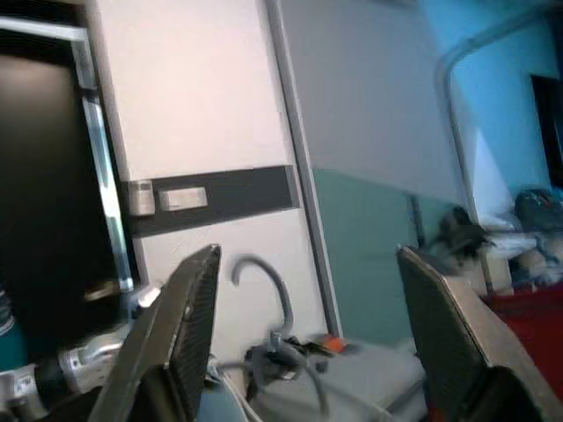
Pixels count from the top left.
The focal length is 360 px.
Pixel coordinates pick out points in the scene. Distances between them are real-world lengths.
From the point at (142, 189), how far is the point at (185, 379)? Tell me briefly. Just about 91.5 centimeters.
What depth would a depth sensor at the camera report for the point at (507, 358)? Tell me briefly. I'd say 6.6 centimeters.
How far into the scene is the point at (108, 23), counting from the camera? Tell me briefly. 93.8 centimeters from the camera.
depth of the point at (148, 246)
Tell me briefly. The depth is 92.1 centimeters.
